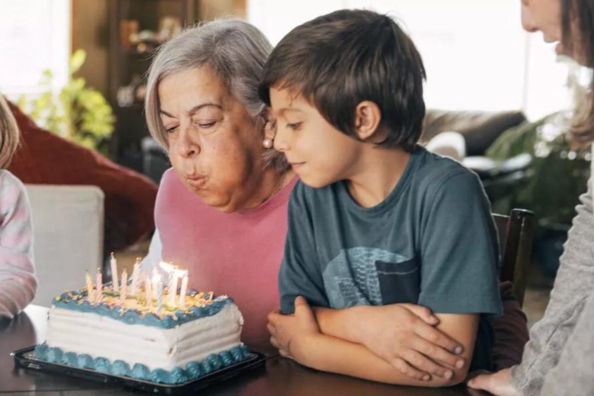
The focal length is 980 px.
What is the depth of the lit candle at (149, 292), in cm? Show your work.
Opposite edges: (147, 276), (149, 306)
Actual size ≈ 4.3 cm
Size in the image = sqrt((149 - 147)^2 + (306 - 276)^2) = 30 px
Depth = focal length * actual size / size in the image = 980 * 4.3 / 30 = 140.5 cm
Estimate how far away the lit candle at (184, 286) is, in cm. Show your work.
Opposite edges: (186, 270), (181, 306)
Actual size ≈ 5.1 cm
Size in the image = sqrt((186 - 181)^2 + (306 - 270)^2) = 36 px
Depth = focal length * actual size / size in the image = 980 * 5.1 / 36 = 138.8 cm
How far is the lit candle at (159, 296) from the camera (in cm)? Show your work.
Opposite edges: (160, 282), (158, 314)
Actual size ≈ 4.4 cm
Size in the image = sqrt((160 - 158)^2 + (314 - 282)^2) = 32 px
Depth = focal length * actual size / size in the image = 980 * 4.4 / 32 = 134.8 cm
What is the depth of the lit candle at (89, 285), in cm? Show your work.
Opposite edges: (88, 272), (91, 301)
Actual size ≈ 4.3 cm
Size in the image = sqrt((91 - 88)^2 + (301 - 272)^2) = 29 px
Depth = focal length * actual size / size in the image = 980 * 4.3 / 29 = 145.3 cm
